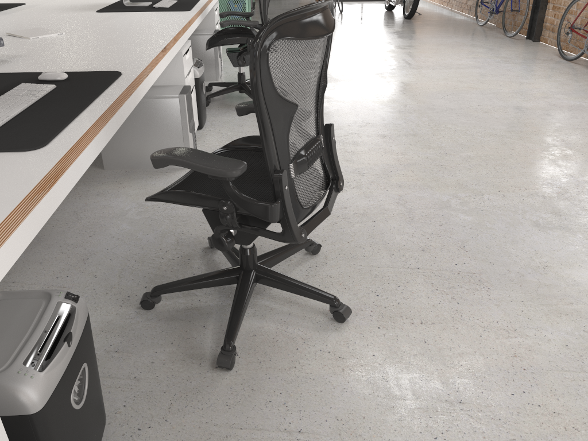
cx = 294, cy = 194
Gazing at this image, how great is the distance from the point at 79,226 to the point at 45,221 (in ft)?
4.67

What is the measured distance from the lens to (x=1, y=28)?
10.0 feet

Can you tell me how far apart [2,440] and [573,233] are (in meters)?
2.37

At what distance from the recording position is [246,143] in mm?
2004

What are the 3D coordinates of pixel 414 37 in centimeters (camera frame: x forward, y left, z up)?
(713, -170, 220)

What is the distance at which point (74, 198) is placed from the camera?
2738 millimetres

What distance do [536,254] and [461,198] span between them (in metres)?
0.56

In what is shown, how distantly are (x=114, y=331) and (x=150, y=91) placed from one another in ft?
5.27

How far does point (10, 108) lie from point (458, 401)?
161cm

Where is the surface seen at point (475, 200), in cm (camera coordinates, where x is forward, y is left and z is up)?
(270, -96, -3)

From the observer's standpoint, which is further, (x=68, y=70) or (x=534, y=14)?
(x=534, y=14)

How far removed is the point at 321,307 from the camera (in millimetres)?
1917

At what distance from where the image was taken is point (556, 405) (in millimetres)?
1512

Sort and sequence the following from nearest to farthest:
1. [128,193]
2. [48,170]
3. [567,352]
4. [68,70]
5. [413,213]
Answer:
[48,170], [567,352], [68,70], [413,213], [128,193]

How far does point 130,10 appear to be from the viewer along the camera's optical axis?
3747 mm

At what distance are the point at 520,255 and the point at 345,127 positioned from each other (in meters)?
1.80

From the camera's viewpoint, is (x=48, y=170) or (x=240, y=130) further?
(x=240, y=130)

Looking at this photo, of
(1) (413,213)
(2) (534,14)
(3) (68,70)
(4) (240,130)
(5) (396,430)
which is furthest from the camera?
(2) (534,14)

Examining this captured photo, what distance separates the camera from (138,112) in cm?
292

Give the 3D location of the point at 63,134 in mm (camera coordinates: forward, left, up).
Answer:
(1384, 627, 165)

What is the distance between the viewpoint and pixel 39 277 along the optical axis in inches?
82.6

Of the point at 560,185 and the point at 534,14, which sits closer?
the point at 560,185

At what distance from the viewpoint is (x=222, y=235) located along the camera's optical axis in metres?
1.67
